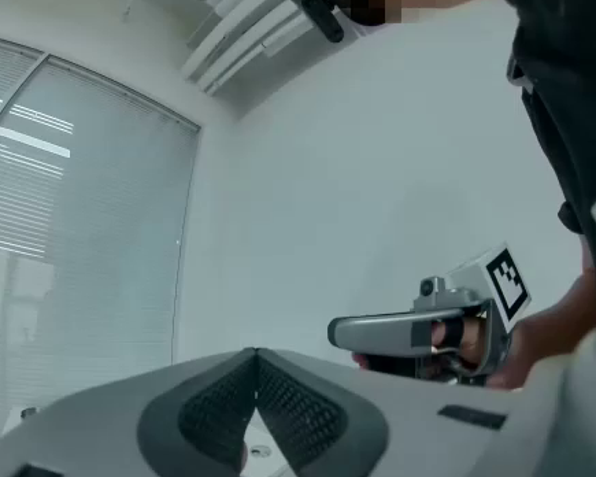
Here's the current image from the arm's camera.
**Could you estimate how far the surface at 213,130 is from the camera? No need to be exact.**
130 cm

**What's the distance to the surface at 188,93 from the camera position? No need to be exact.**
116 cm

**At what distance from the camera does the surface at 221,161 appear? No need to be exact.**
132 cm

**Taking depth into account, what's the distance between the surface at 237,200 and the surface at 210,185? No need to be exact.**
20 cm

